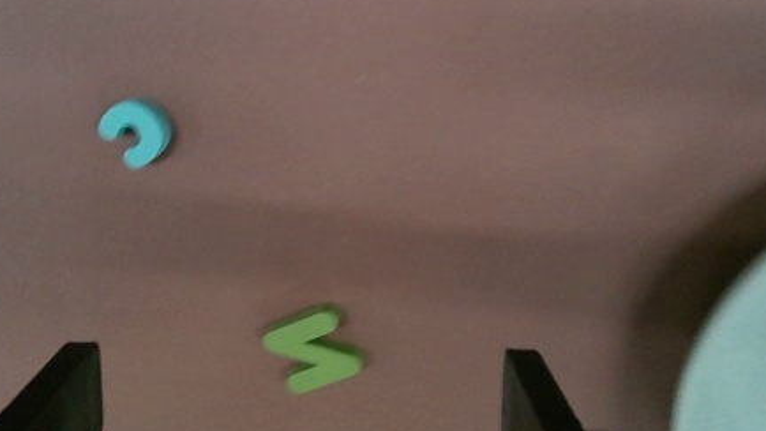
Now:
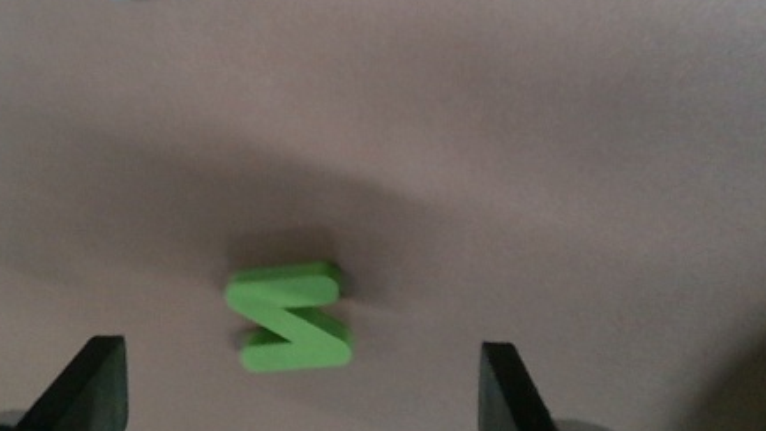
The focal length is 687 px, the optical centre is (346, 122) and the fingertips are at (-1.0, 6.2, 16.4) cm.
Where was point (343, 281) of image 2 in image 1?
[341, 314]
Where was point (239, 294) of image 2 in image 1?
[271, 340]
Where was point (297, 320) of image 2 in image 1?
[317, 348]
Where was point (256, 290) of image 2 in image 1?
[282, 334]
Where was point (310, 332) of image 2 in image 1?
[328, 355]
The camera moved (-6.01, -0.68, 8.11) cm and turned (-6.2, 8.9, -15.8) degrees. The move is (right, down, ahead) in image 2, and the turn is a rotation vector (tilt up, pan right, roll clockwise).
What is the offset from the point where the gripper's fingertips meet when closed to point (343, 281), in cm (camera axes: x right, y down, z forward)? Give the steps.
Same point in image 1: (341, 314)
Lens distortion: small
Corrected for the turn = (341, 314) rotated by (6.2, -8.9, 15.8) degrees = (194, 216)
Parallax in x = 194 - 343 = -149 px
Pixels from centre = 194 - 346 = -152 px
Depth = (focal length × move right - pixels from centre × move ahead) / parallax = (687 × (-6.01) - (-152) × 8.11) / (-149) = (-4128.87 - (-1232.72)) / (-149) = -2896.15 / (-149) = 19.4 cm
Right of the camera = (x - centre x) × depth / focal length = (343 - 346) × 19.4 / 687 = -0.1 cm
Down from the camera = (y - centre y) × depth / focal length = (281 - 122) × 19.4 / 687 = 4.5 cm
Offset = (right, down, depth) - fingertips = (-0.1, 4.5, 19.4) - (-1.0, 6.2, 16.4) = (0.9, -1.7, 3.0) cm
Would closing now pinch that exact spot? no
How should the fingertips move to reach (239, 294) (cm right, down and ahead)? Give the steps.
Same point in image 1: (271, 340)
Lens distortion: small
Corrected for the turn = (271, 340) rotated by (6.2, -8.9, 15.8) degrees = (117, 224)
Parallax in x = 117 - 239 = -122 px
Pixels from centre = 117 - 346 = -229 px
Depth = (focal length × move right - pixels from centre × move ahead) / parallax = (687 × (-6.01) - (-229) × 8.11) / (-122) = (-4128.87 - (-1857.19)) / (-122) = -2271.68 / (-122) = 18.6 cm
Right of the camera = (x - centre x) × depth / focal length = (239 - 346) × 18.6 / 687 = -2.9 cm
Down from the camera = (y - centre y) × depth / focal length = (294 - 122) × 18.6 / 687 = 4.7 cm
Offset = (right, down, depth) - fingertips = (-2.9, 4.7, 18.6) - (-1.0, 6.2, 16.4) = (-1.9, -1.5, 2.2) cm
Would closing now pinch that exact spot? no
